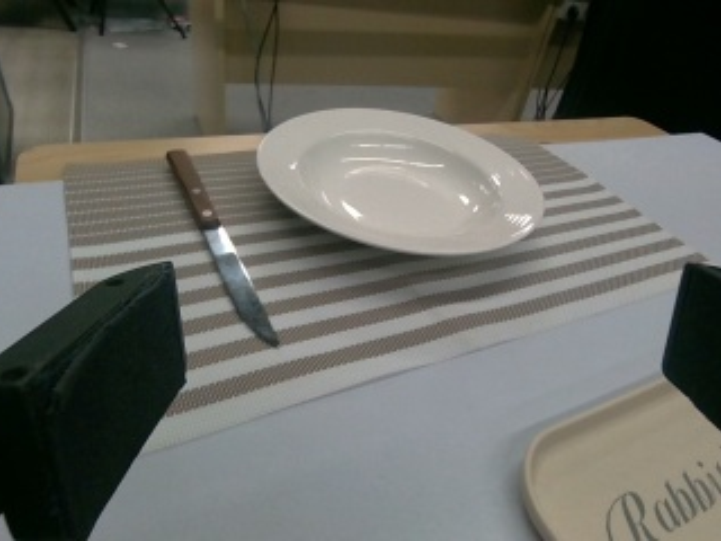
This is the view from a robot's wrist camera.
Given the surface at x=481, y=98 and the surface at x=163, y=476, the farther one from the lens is the surface at x=481, y=98.
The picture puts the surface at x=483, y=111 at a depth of 204 centimetres.
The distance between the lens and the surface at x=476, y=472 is 22 centimetres.
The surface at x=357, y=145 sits 42 centimetres from the camera.
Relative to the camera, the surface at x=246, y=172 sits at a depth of 39 centimetres.
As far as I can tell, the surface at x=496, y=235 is 31 centimetres from the camera.
